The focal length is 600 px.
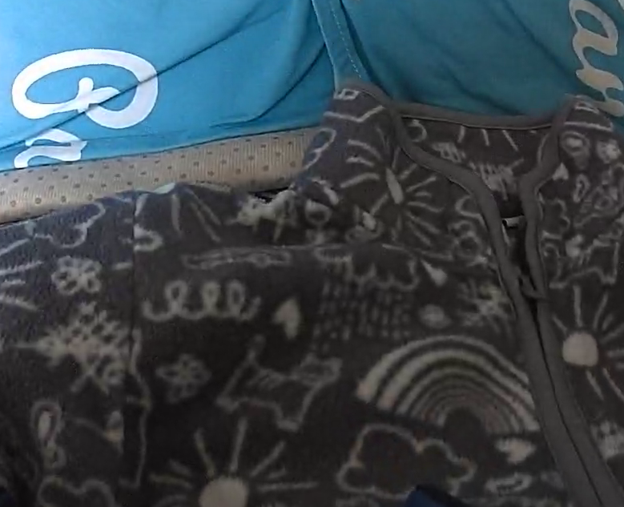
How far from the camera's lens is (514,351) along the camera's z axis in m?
0.196

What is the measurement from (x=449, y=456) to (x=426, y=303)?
0.052 m

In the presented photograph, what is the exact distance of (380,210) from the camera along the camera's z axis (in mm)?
232

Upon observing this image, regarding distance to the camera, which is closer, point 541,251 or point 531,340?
point 531,340

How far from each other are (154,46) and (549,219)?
0.663 feet

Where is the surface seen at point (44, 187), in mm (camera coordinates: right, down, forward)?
(-129, -36, 272)

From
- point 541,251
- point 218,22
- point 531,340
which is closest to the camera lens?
point 531,340

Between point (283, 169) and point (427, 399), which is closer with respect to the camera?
point (427, 399)

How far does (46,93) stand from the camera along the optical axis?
0.927ft

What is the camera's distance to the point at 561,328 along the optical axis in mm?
211

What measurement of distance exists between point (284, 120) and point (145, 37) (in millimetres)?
83

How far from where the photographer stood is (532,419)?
0.182 metres

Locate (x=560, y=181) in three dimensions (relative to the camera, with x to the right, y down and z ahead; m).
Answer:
(0.119, -0.037, 0.267)

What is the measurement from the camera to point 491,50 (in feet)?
0.989

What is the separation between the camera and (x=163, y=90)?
0.959ft

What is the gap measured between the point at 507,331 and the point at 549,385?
24 mm

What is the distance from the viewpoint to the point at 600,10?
0.299 meters

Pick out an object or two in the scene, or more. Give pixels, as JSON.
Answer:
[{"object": "dark grey fleece jacket", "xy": [276, 361]}]
